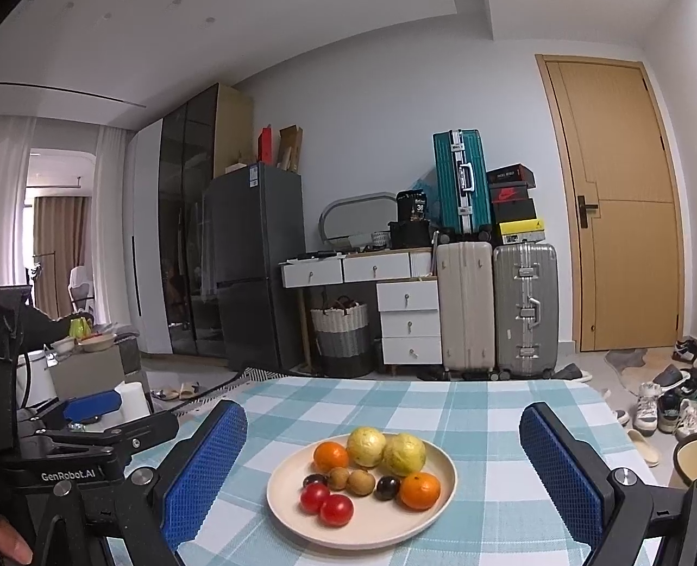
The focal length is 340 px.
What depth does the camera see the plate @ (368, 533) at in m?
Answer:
0.24 metres
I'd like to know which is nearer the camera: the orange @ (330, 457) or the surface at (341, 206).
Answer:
the orange @ (330, 457)
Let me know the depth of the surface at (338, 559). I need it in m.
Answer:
0.21 metres
